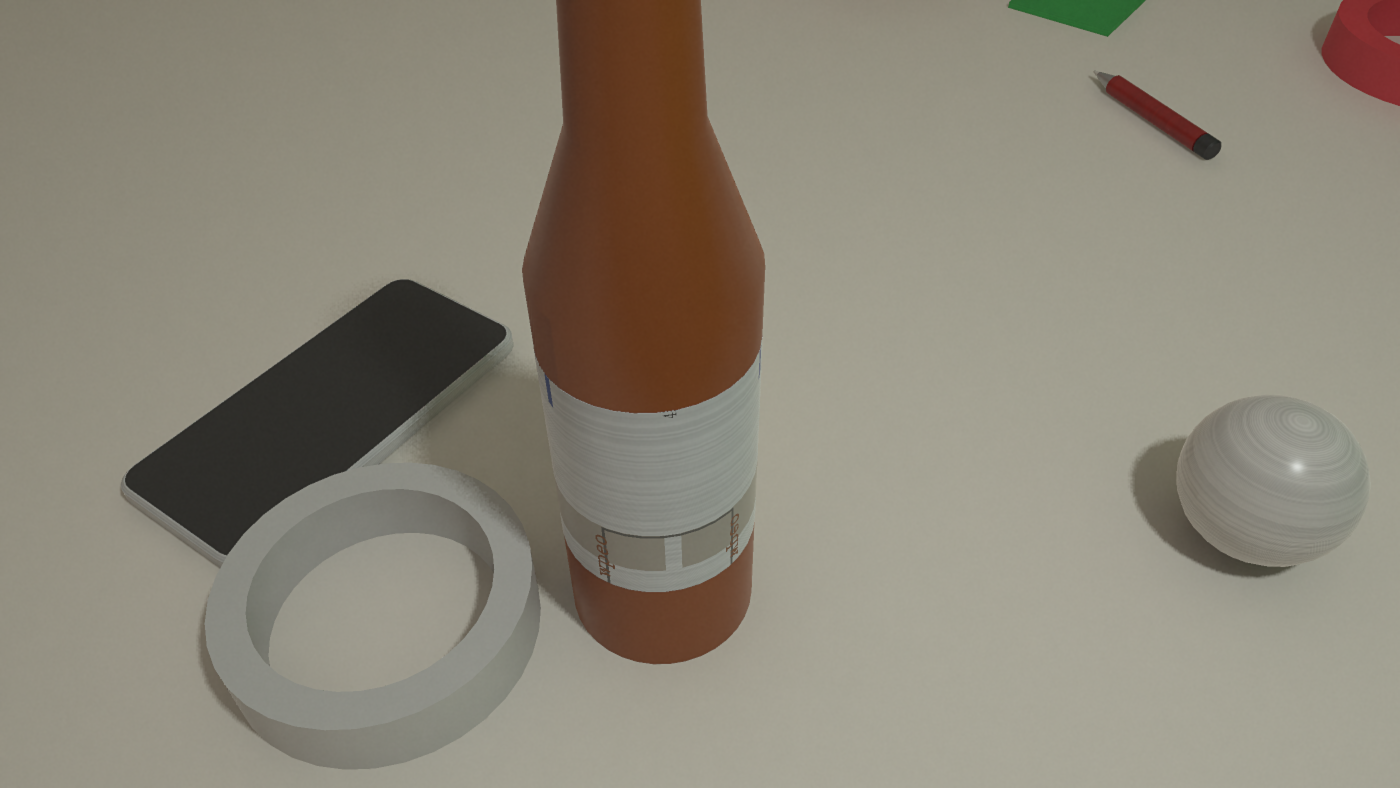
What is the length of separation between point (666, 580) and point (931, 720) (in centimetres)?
9.4

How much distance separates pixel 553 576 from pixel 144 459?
161 mm

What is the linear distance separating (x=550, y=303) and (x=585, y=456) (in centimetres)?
4.8

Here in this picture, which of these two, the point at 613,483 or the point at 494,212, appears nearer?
the point at 613,483

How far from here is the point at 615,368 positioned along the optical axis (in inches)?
9.87

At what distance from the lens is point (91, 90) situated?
1.978 feet

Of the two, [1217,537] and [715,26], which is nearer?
[1217,537]

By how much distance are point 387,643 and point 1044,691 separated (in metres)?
0.209

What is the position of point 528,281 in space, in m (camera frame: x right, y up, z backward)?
(-0.041, 0.027, -0.256)

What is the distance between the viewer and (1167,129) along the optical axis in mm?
554

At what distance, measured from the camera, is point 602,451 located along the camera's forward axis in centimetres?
27.3

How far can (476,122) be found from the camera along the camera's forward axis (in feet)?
1.886

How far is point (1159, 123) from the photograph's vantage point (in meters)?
0.558

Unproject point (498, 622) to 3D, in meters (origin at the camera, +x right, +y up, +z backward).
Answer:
(-0.061, -0.069, -0.325)

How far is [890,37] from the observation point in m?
0.638

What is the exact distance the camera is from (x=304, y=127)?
57.3cm

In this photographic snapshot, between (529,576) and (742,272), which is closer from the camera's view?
(742,272)
